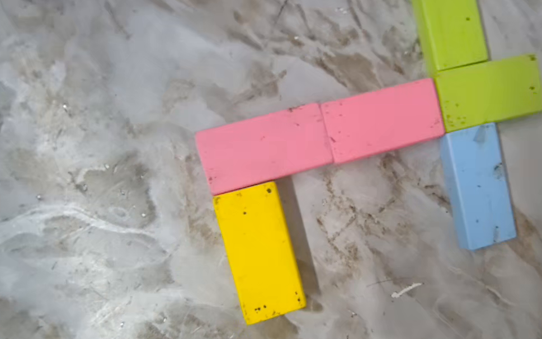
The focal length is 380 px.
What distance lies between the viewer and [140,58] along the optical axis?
0.212 meters

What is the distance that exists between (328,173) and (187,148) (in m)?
0.071

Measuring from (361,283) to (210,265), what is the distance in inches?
3.12

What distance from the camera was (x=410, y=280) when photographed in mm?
194

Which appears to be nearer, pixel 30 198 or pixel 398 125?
pixel 398 125

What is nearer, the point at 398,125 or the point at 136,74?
the point at 398,125

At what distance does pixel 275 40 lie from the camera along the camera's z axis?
21.0cm

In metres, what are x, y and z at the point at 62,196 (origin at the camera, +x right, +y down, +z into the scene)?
(-0.094, 0.014, 0.209)

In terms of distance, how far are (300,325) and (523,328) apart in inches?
5.25

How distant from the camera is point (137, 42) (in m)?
0.213

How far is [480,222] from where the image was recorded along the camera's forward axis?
0.180 metres

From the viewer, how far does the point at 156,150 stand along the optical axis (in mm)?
209

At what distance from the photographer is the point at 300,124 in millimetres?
191

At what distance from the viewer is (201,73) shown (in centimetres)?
21.0

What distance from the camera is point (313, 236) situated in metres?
0.200

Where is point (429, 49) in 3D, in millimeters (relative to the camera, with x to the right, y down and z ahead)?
(84, -59, 194)

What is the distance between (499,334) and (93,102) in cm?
24.3

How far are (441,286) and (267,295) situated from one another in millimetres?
97

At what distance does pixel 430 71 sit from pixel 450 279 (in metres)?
0.109

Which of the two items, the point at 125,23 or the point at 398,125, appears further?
the point at 125,23

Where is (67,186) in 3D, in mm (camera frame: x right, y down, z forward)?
(-91, 10, 209)
